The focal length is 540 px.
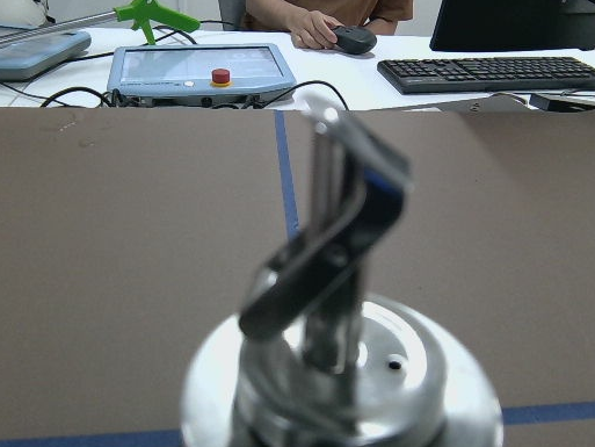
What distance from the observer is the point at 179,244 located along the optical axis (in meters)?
0.388

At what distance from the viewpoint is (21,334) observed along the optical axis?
12.28 inches

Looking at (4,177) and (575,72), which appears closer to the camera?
(4,177)

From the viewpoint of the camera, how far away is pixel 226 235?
1.312 ft

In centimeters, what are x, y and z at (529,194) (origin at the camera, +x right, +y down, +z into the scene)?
(20.6, -2.6, 47.2)

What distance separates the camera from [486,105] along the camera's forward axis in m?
0.733

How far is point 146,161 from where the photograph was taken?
19.11 inches

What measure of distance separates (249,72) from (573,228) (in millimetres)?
619

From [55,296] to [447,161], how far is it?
0.359 meters

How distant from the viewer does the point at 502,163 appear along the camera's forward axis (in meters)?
0.518

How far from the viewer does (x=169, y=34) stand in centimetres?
110.5

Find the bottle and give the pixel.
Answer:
[339,386]

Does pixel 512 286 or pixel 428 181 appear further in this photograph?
pixel 428 181

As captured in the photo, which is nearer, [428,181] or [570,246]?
[570,246]

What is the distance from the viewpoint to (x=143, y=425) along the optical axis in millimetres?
268

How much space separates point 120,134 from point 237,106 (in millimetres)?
331

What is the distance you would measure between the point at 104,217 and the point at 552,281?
0.331m

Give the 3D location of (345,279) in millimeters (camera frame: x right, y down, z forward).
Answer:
(17, 20, 190)
